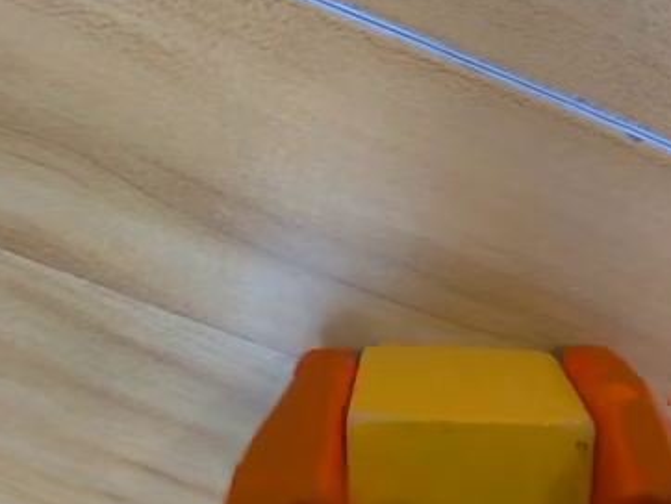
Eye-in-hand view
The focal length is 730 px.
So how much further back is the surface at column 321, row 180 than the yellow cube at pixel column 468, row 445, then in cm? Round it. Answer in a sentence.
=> The gap is 3 centimeters.
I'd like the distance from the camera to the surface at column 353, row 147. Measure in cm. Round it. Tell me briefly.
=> Roughly 14 centimeters.
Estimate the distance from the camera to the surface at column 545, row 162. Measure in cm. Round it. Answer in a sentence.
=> It's 14 centimeters away.
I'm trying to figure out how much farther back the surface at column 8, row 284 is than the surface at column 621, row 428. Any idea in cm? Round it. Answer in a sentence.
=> The surface at column 8, row 284 is 5 centimeters farther back.
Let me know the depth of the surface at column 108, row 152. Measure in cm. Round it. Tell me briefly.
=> Approximately 15 centimeters.
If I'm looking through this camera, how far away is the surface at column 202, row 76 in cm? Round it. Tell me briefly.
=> 14 centimeters, roughly.
